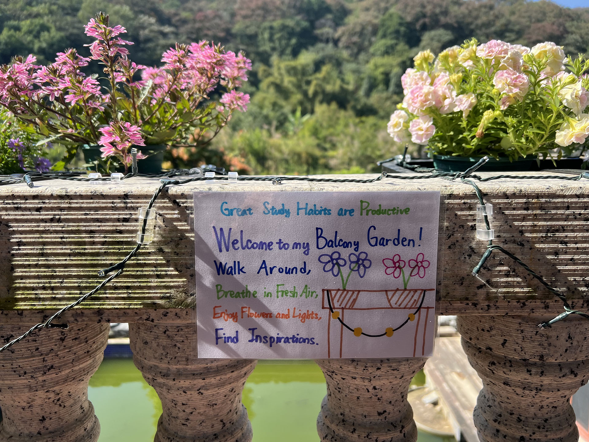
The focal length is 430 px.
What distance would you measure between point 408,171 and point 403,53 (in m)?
24.2

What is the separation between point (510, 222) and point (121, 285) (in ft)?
2.11

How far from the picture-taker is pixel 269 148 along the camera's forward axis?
56.2 feet

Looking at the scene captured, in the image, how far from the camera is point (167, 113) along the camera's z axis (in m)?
1.08

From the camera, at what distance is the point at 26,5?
13.5 metres

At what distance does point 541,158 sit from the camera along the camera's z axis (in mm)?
1315

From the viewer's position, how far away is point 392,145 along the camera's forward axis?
1636 centimetres

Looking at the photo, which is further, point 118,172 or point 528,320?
point 118,172

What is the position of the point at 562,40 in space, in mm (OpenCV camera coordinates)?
(6202, -4181, 9938)

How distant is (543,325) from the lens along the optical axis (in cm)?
75

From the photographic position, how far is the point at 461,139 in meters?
1.03

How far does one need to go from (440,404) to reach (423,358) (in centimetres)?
223

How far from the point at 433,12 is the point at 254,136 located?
1337 cm

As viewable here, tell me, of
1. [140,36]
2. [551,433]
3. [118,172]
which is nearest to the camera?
[551,433]

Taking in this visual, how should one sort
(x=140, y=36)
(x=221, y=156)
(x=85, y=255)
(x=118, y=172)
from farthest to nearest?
1. (x=140, y=36)
2. (x=221, y=156)
3. (x=118, y=172)
4. (x=85, y=255)

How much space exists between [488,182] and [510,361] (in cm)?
34

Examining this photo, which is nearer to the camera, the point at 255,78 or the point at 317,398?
the point at 317,398

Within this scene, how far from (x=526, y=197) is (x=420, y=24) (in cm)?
2599

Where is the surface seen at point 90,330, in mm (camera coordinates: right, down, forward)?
(-393, 210, 826)

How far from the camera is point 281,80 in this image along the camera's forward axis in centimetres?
2248

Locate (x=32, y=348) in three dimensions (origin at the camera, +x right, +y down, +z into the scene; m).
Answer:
(-0.46, 0.23, 0.76)

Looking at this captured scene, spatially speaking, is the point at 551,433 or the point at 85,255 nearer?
the point at 85,255

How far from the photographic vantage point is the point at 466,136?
1.00 m
